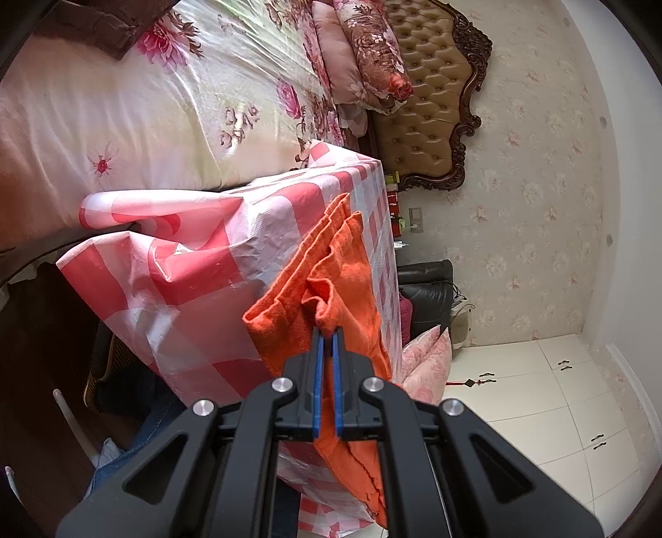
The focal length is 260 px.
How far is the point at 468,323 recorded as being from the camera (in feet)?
5.407

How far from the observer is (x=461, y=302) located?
160.9 centimetres

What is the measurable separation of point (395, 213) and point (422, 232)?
1.116ft

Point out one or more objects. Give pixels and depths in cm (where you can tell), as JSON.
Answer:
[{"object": "tufted brown headboard", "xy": [435, 91], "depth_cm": 124.2}, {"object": "orange pants", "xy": [344, 282]}, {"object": "tabletop", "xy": [265, 232], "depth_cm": 12.6}, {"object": "dark leather seat", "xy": [426, 290], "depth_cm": 151.4}, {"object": "bed", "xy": [145, 104], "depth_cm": 20.5}]

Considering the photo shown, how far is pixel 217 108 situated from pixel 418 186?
145.2 centimetres

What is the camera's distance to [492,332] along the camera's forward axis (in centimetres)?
178.6

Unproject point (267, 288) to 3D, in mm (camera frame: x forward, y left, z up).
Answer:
(127, 32, -8)

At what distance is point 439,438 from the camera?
62mm

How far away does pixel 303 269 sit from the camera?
142mm

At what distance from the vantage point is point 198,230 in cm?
14.2

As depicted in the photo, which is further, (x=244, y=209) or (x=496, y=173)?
(x=496, y=173)

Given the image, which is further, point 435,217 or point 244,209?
point 435,217

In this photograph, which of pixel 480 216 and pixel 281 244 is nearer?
pixel 281 244

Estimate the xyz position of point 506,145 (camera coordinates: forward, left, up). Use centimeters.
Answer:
(128.7, -119.5, 86.8)

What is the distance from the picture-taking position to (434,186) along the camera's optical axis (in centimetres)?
149.2

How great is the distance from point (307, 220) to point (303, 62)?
2.840 ft

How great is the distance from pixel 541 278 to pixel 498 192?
2.575ft

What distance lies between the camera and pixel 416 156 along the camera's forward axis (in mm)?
1443
